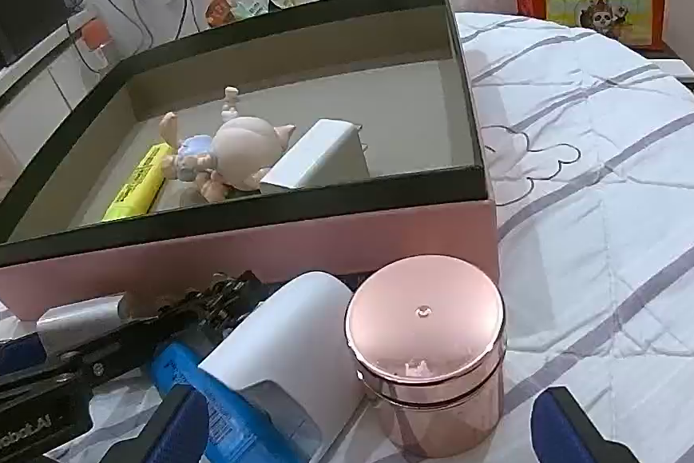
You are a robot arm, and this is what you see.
The photo shows the striped white cover at <616, 277>, relative to the rose-gold jar, on the right.
Compared with the blue case at <241, 437>, the striped white cover at <616, 277> sits to the right in the photo.
Carrying the white roll to the rose-gold jar means a horizontal move to the right in the frame.
